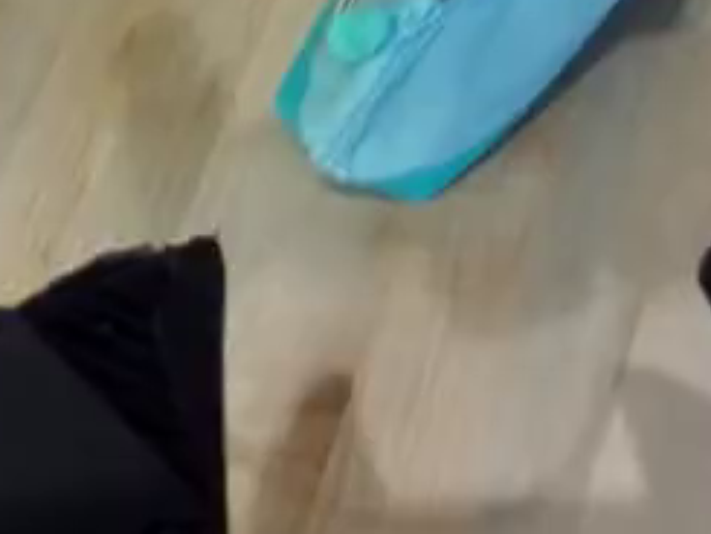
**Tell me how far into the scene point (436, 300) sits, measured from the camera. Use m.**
0.419 m

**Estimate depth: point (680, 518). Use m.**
0.386 m

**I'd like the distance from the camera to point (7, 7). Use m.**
0.487 m

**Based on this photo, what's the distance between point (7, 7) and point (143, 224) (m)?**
0.139 m

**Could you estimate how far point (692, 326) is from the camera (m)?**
0.403 m

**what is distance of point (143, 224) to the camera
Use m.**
0.445 m

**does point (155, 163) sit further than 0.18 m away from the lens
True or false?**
true

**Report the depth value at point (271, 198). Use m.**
0.440 m

